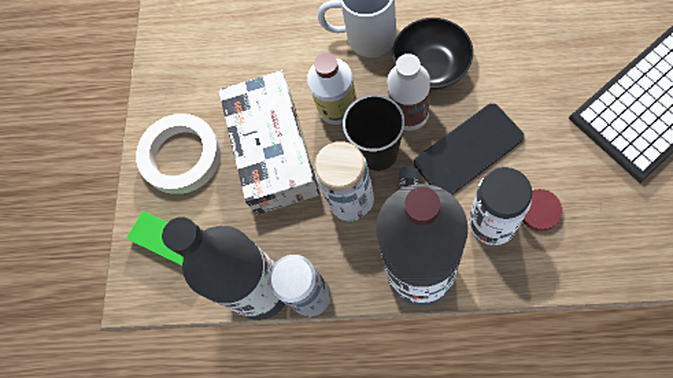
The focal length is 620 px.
Give me the depth of the bottle near <410, 91>. Reply in plain English.
The depth is 779 millimeters.
Give the depth of the cup near <374, 129> relative to the camera. Reply in plain English.
Depth: 864 millimeters.
Which one is farther, camera-wise: point <643, 80> or point <296, 285>? Reply in plain English.
Probably point <643, 80>.
Find the depth of point <620, 118>. Reply in plain English.
Roughly 833 millimeters from the viewpoint.
Estimate the distance between the camera and point <426, 319>. Reply in plain English.
Roughly 1570 millimeters.
Estimate, in the real 3D scene, the distance from point <625, 70> to the cup near <374, 129>. Reply in plain English.
Somewhere around 368 millimeters.
